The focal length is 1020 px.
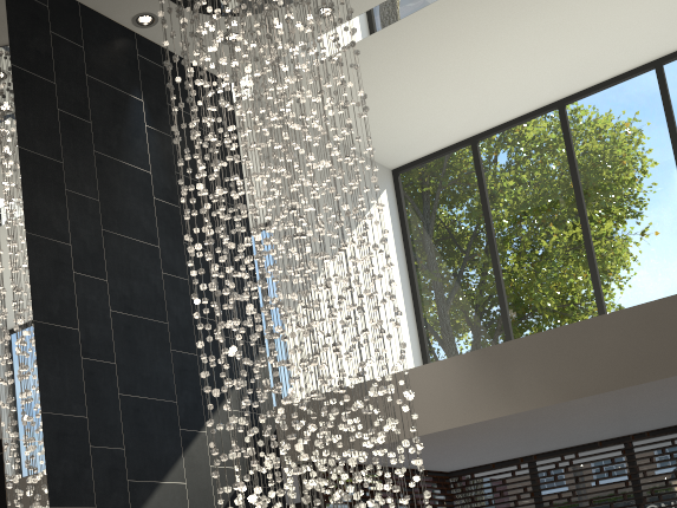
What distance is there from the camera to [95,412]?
608 centimetres

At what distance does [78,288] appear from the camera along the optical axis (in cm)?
631

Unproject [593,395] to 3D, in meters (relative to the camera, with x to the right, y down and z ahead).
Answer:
(1.64, 0.92, 6.71)

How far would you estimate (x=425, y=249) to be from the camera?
33.9ft

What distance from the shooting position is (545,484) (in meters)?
9.13

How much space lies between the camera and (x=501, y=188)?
32.9 feet

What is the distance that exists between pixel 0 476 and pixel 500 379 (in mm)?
3441

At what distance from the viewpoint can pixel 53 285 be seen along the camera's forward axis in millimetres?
6140

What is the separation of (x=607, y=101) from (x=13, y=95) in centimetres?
546

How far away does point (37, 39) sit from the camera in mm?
6746

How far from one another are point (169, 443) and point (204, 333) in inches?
38.7

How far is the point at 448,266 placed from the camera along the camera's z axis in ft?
33.3

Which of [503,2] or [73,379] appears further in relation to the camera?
[503,2]

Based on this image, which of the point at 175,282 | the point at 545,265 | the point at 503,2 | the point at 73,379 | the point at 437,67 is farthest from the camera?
the point at 545,265

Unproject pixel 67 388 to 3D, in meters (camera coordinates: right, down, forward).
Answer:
(-1.62, 0.79, 5.95)

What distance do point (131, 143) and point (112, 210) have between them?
2.06ft

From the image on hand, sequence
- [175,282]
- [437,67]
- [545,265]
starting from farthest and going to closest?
[545,265] → [437,67] → [175,282]

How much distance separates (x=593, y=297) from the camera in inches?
366

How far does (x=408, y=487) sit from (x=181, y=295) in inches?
117

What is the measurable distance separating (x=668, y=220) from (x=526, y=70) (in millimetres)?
1751

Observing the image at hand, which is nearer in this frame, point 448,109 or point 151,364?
point 151,364

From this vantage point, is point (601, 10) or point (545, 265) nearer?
point (601, 10)

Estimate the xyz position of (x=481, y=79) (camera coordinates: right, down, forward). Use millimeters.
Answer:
(1202, -1451, 9280)
